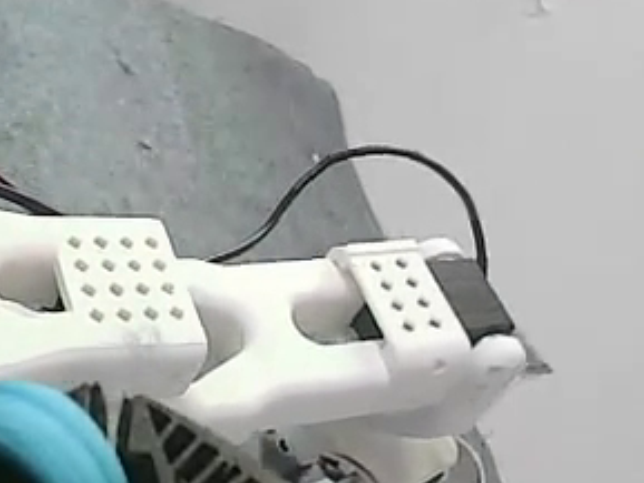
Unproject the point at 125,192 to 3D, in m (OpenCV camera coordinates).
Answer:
(-0.111, -0.028, 0.562)

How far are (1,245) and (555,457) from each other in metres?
0.454

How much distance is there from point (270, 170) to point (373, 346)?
387mm

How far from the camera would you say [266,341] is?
29.5 cm

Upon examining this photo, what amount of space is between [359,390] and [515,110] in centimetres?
43.2

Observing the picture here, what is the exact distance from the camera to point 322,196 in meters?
0.715

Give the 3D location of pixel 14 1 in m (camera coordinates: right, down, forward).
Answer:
(-0.191, -0.150, 0.606)

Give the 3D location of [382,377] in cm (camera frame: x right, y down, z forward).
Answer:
(1.8, 4.1, 30.8)

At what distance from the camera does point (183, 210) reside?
1.937ft

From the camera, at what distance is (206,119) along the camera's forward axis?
67.6cm

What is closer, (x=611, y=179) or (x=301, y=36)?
(x=611, y=179)

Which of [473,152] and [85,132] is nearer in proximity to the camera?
[85,132]

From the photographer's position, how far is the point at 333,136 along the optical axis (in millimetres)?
787

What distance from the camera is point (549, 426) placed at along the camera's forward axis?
24.78 inches

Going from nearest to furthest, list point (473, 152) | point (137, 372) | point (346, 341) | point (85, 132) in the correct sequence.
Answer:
point (137, 372)
point (346, 341)
point (85, 132)
point (473, 152)

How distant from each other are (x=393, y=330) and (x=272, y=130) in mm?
433

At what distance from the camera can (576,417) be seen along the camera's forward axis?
2.032 feet

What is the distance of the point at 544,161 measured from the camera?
0.672 m

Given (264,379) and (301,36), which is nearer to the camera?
(264,379)

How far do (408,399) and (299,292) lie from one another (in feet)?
0.155

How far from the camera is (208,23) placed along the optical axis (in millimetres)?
770

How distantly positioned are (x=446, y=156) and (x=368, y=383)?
0.440m

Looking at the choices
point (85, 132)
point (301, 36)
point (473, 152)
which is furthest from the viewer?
point (301, 36)
